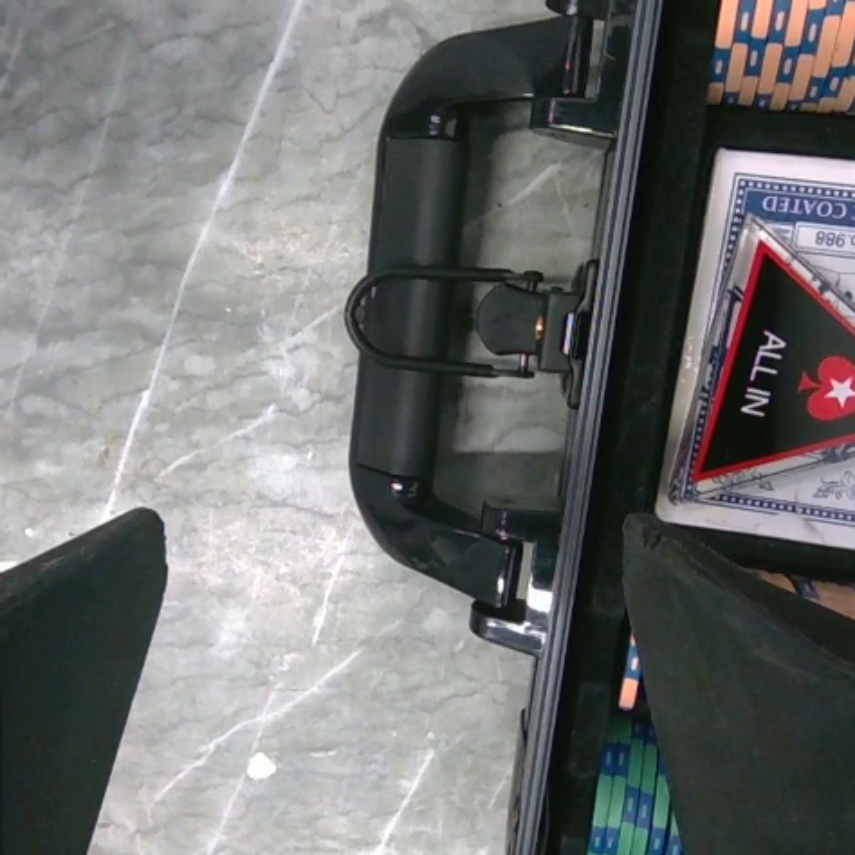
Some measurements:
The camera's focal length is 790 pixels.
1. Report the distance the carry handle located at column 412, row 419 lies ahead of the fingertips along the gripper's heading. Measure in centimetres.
5.5
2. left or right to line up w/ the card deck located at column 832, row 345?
right
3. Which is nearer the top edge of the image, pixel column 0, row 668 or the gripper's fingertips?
the gripper's fingertips
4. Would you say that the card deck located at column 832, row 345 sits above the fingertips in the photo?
yes
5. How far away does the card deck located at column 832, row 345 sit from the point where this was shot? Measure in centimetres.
17.9
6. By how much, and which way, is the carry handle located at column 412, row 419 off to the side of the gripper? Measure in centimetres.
0.3 to the right
